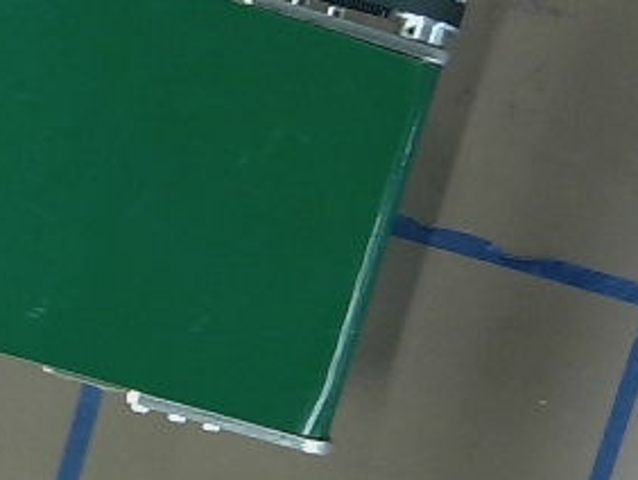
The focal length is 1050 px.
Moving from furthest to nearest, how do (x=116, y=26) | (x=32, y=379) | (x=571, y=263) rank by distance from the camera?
1. (x=571, y=263)
2. (x=32, y=379)
3. (x=116, y=26)

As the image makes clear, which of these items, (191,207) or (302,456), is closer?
(191,207)

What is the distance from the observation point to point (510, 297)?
19.30 inches

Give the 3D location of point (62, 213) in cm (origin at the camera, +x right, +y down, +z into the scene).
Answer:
(-9.5, -1.0, 38.1)

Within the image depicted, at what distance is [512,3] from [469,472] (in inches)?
8.41

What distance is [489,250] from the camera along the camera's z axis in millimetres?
485

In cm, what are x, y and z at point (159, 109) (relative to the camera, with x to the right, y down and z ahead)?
(-5.9, -4.8, 38.3)

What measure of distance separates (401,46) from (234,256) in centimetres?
10.1

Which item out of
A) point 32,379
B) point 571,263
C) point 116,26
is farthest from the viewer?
point 571,263

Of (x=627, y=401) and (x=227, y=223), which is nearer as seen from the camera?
(x=227, y=223)

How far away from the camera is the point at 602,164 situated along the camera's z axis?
490mm

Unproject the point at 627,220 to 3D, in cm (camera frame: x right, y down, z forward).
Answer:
(13.9, -0.9, 49.6)

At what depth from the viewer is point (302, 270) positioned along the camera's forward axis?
1.316ft

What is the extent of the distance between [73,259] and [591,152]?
242 millimetres

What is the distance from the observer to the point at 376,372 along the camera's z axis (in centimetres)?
48.2

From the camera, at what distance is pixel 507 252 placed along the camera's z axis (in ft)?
1.598

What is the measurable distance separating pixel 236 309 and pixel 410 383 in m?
0.121

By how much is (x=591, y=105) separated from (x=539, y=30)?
0.041m

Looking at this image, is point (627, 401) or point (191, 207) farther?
point (627, 401)

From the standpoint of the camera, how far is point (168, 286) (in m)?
0.391

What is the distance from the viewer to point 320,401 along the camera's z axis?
40.6 cm

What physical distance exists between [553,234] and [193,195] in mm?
183

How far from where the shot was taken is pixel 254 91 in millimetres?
389
